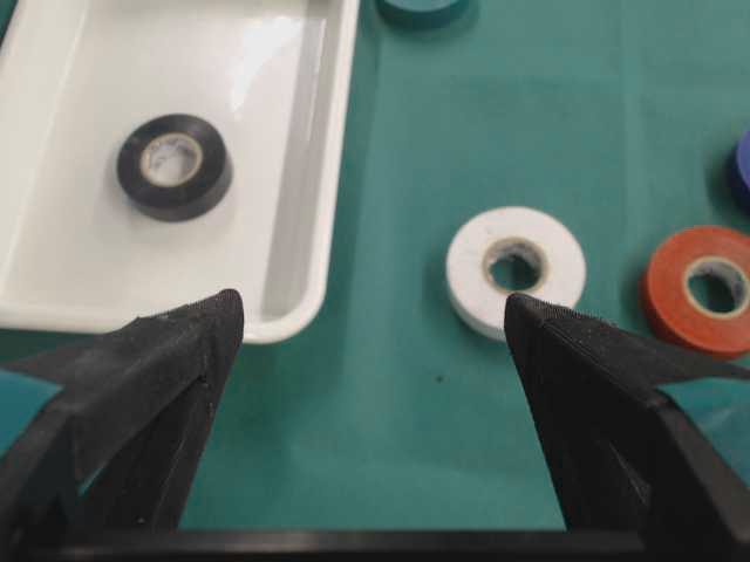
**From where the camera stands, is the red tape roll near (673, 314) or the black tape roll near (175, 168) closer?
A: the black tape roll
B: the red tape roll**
B

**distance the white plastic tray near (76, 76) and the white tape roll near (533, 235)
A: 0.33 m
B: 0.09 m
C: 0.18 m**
A

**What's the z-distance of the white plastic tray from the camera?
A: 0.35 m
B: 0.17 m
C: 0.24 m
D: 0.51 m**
D

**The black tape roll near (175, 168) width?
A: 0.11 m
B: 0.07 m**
B

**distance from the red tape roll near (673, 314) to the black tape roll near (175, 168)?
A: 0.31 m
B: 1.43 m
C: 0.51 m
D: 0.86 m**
A

